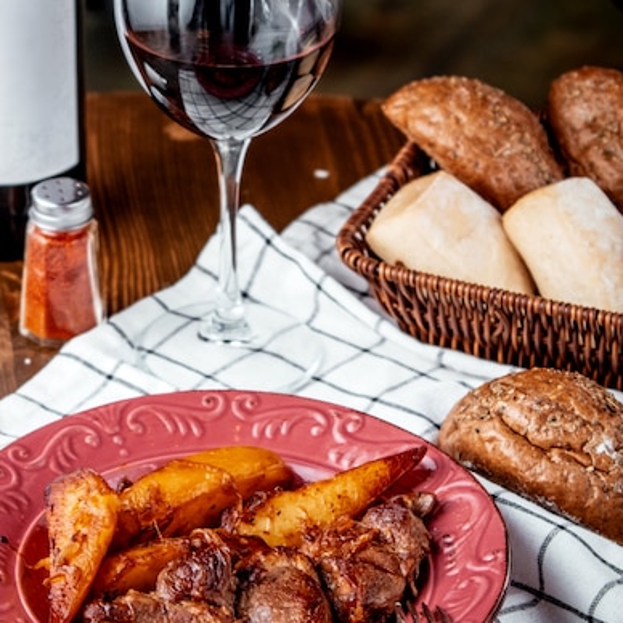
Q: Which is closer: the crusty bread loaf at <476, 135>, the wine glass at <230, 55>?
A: The wine glass is in front.
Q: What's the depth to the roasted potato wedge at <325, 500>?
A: 92.9 centimeters, roughly.
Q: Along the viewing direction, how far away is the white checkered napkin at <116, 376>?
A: It's 110.0 centimeters away.
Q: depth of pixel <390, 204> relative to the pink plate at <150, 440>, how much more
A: Something like 16.1 centimeters.
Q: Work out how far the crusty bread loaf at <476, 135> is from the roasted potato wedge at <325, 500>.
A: I get 31.2 centimeters.
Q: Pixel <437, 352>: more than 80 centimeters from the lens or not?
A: yes
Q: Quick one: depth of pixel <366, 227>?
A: 116.3 centimeters.
